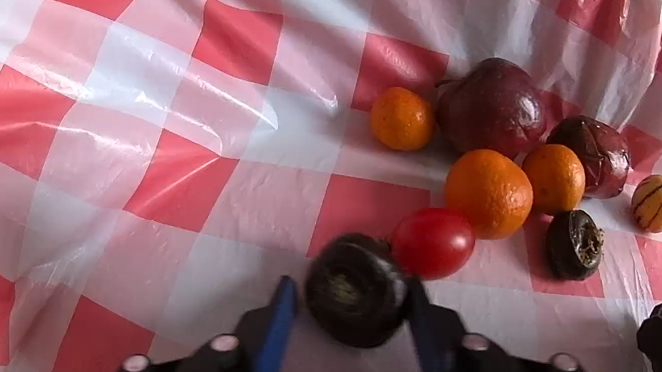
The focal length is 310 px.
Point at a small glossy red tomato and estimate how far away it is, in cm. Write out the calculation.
Pixel: (432, 242)
Edge pixels: (407, 217), (459, 269)
Size in the image = √((459 - 407)² + (269 - 217)²) = 74 px
True size ≈ 3.1 cm
Depth = focal length · true size / size in the image = 310 · 3.1 / 74 = 13.0 cm
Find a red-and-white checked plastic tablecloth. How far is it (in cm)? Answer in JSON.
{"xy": [162, 159], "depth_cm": 14.7}
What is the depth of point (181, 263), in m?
0.13
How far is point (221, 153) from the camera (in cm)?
17.6
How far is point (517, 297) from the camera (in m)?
0.13
